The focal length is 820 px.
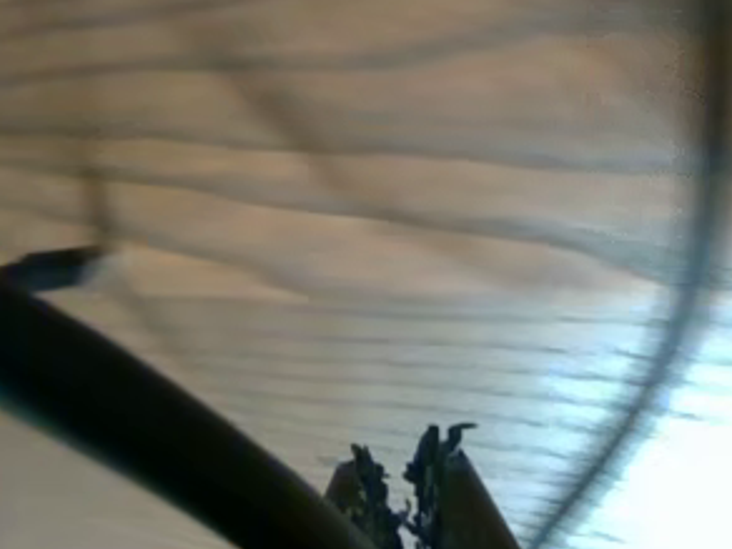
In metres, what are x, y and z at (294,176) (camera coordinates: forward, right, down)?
(0.183, -0.016, -0.022)

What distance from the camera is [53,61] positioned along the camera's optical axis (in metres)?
0.21

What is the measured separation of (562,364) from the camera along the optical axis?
161 mm

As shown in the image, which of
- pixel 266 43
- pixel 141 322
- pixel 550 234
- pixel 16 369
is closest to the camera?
pixel 16 369

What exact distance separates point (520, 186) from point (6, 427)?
210mm

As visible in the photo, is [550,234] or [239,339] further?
[239,339]

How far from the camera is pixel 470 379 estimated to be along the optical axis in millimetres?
174

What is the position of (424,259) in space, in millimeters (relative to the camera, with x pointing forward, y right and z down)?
(171, 12, -3)

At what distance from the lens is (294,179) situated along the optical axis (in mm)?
183

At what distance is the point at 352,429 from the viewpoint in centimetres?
19.6

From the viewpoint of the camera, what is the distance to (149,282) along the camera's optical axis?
0.22 metres

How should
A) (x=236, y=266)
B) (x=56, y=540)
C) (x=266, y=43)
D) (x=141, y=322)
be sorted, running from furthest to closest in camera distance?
(x=56, y=540) → (x=141, y=322) → (x=236, y=266) → (x=266, y=43)

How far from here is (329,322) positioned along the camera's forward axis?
0.19 m

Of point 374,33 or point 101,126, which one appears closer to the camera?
point 374,33

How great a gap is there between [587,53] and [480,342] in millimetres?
62

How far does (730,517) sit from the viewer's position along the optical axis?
0.499ft

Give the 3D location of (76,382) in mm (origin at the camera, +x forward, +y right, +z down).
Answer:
(54, -19, 7)

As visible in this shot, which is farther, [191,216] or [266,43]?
[191,216]

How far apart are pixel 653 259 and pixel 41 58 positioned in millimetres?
166

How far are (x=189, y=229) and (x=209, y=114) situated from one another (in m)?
0.03

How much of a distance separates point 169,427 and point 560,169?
0.11 metres

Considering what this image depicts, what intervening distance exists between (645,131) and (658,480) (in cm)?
6.7

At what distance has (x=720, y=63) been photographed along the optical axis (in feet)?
0.42
